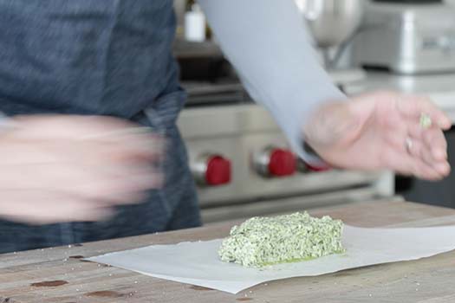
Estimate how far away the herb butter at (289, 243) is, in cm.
149.5
